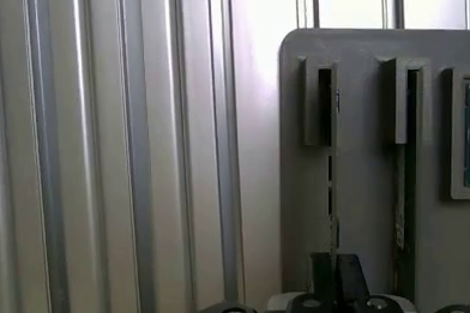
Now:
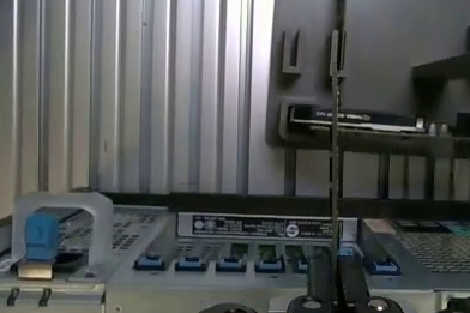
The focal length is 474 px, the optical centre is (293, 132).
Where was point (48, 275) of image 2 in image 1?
out of view
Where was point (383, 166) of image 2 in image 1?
out of view
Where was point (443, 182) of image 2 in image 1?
out of view
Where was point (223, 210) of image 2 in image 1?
out of view
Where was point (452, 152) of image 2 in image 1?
out of view
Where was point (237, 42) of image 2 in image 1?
out of view
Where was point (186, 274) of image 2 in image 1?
out of view
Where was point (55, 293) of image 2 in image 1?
out of view
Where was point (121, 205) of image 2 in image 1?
out of view
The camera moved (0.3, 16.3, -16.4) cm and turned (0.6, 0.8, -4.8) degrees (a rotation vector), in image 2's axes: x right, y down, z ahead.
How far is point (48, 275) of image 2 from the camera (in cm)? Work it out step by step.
Match in image 1: out of view, so can't triangulate
Depth ≈ 22.1 cm
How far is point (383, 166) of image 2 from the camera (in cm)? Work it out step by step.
Match in image 1: out of view, so can't triangulate
Depth ≈ 39.6 cm
